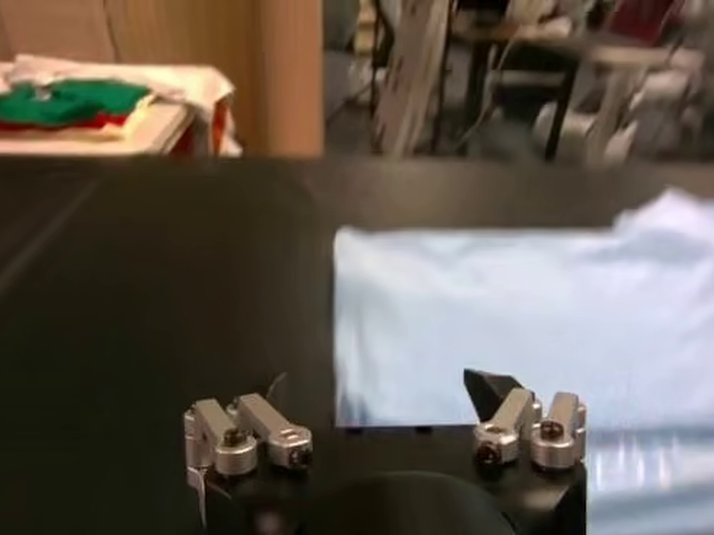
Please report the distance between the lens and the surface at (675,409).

Maybe 31.7 centimeters.

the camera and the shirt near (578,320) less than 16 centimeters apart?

Nope.

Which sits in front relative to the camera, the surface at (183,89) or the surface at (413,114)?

The surface at (183,89) is closer to the camera.

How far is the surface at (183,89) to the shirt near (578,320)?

It comes to 86.9 centimeters.

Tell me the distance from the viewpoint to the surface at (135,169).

Looks like 60.6 centimeters.

